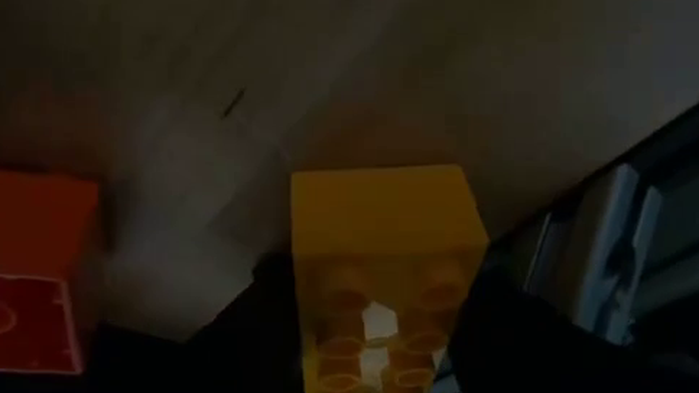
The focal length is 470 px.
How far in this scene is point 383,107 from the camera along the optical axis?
7.1 centimetres

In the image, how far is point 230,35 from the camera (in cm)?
6.0

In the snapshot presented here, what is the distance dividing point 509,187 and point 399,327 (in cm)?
3.3

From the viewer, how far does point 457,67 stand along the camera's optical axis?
6.7 centimetres

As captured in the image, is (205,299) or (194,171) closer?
(194,171)

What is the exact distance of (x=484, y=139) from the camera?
0.255 ft

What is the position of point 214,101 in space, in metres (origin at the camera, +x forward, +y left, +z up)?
(0.067, 0.020, 0.014)

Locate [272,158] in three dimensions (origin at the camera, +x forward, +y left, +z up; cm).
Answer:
(7.6, 1.3, 0.6)

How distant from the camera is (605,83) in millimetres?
71

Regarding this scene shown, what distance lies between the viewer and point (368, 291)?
0.078m

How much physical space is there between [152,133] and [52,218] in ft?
0.068

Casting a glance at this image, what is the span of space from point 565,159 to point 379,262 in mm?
38

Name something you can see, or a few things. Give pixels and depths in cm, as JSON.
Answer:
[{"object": "yellow brick", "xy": [383, 276], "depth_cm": 7.7}]

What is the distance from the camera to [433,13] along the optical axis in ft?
0.199

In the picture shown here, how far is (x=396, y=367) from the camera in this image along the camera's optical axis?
101 mm

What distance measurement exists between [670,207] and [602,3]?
0.165 ft

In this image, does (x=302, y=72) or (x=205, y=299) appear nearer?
(x=302, y=72)

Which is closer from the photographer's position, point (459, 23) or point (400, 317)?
point (459, 23)
